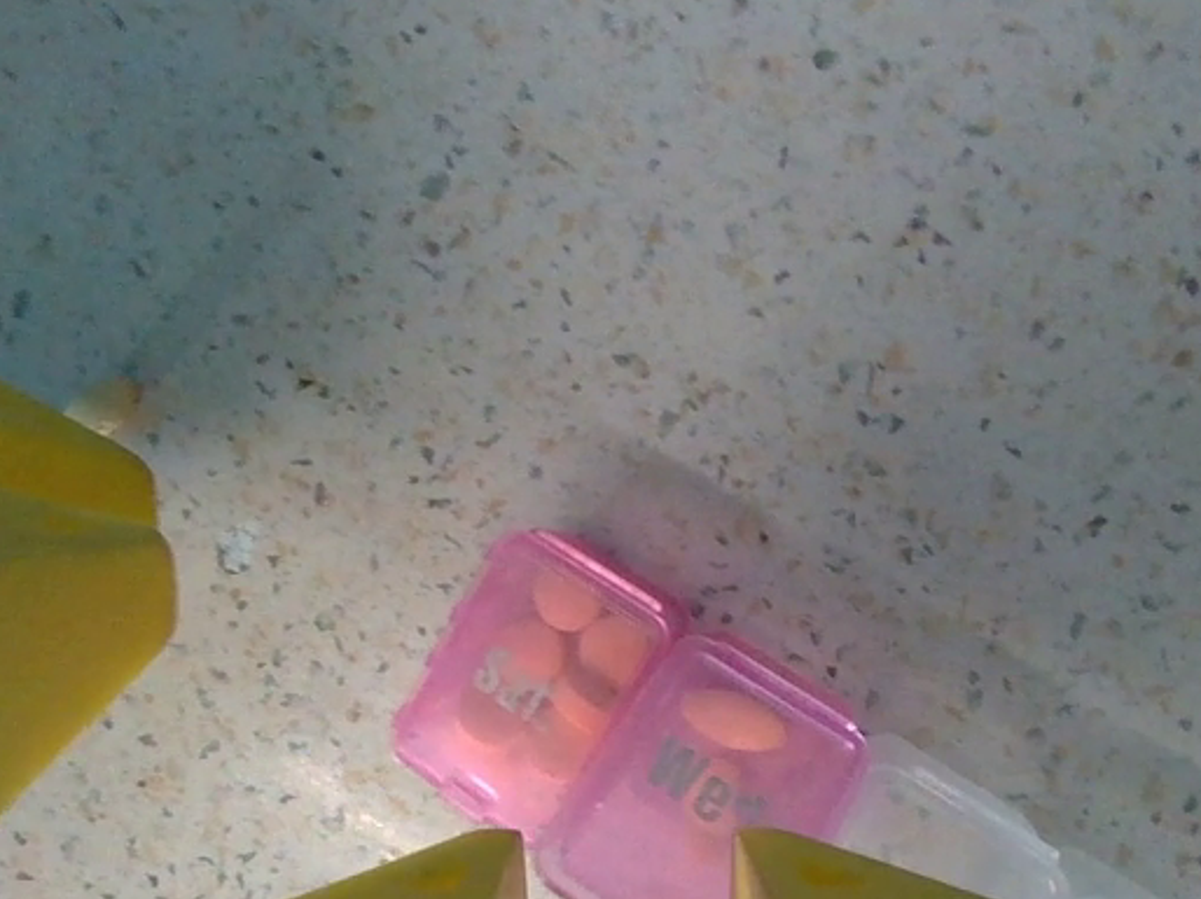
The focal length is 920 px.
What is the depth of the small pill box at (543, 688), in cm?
12.7
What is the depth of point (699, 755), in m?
0.119
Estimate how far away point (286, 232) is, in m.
0.155
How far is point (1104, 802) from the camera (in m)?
0.129
